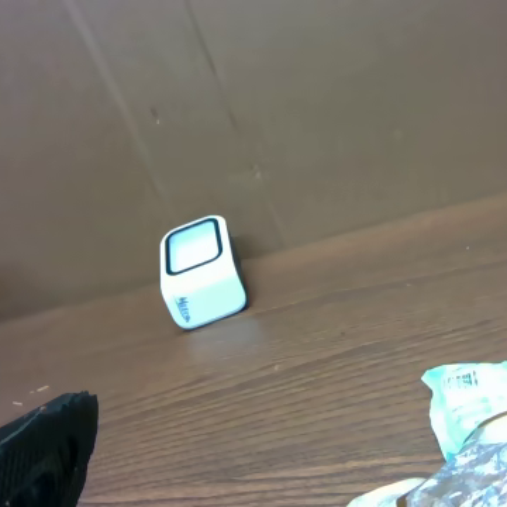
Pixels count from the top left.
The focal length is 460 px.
**Question:** quick check: the teal packet near (x=486, y=396) left or right of the tool tip
Reply in plain English.
**Answer:** The teal packet near (x=486, y=396)? right.

**Question:** if the hand moves 6.1 centimeters straight ahead, does it still fall short of the teal packet near (x=486, y=396)
**Answer:** Yes

